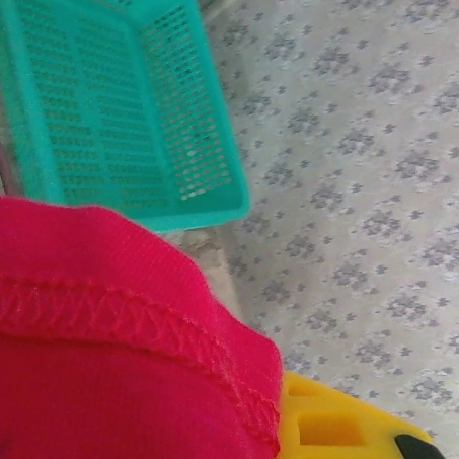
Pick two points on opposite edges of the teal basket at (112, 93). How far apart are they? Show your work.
Real size: about 25.1 cm
Edges: (12, 132), (219, 84)
Apparent size = sqrt((219 - 12)^2 + (132 - 84)^2) = 212 px
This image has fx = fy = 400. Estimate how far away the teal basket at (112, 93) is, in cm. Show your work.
Distance = focal length * real size / apparent size = 400 * 25.1 / 212 = 47.4 cm
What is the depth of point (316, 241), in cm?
58.4
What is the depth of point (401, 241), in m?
0.515
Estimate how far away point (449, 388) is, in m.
0.505
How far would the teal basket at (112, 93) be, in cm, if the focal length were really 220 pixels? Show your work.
Distance = focal length * real size / apparent size = 220 * 25.1 / 212 = 26.0 cm
